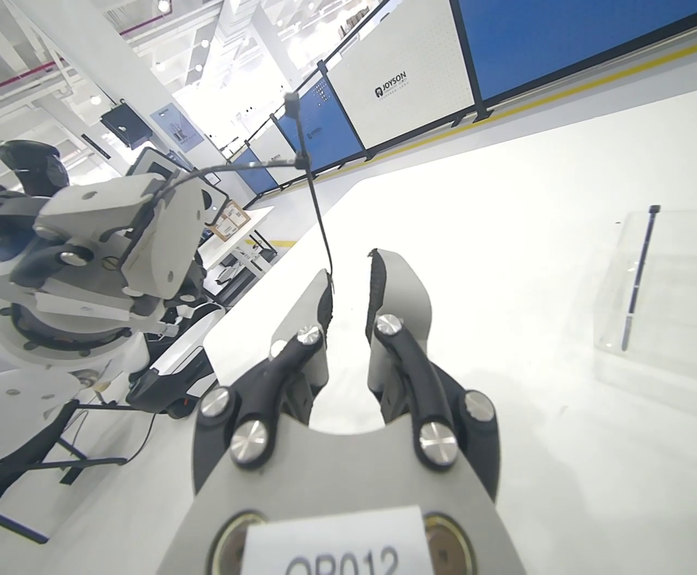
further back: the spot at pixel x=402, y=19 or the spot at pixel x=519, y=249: spot at pixel x=402, y=19
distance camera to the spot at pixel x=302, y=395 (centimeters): 7.9
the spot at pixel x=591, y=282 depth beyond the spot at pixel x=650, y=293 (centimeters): 2.6
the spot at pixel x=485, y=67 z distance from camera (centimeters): 180.2
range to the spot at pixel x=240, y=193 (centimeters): 432.5
